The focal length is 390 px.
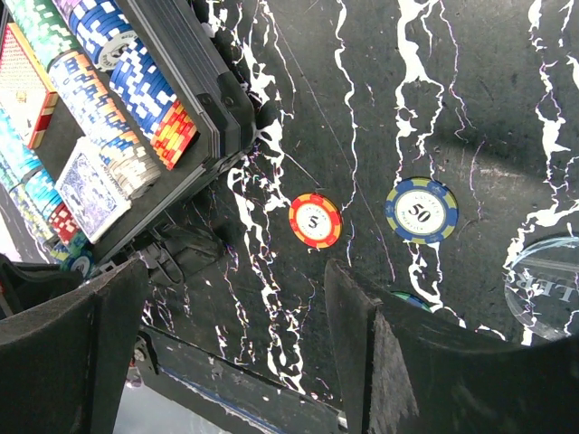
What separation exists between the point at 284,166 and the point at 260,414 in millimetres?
292

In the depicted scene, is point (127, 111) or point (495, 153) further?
point (127, 111)

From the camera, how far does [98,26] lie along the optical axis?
22.2cm

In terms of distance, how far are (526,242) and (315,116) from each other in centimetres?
13.3

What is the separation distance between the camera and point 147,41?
22.3 cm

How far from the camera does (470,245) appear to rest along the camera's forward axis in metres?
0.23

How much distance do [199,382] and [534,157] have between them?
42.8 centimetres

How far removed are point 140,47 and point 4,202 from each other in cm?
55.2

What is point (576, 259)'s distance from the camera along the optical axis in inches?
7.70

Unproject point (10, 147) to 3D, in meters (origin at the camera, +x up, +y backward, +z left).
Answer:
(0.068, -0.359, 0.273)

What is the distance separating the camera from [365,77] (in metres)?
0.22

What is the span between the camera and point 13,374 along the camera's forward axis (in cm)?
6.2

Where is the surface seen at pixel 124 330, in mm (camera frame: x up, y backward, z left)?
(-36, -119, 52)

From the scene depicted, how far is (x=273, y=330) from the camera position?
34.9cm

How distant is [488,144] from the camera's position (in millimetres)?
200

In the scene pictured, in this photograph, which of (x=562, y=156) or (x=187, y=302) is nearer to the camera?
(x=562, y=156)

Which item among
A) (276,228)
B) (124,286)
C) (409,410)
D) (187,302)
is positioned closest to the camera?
(409,410)
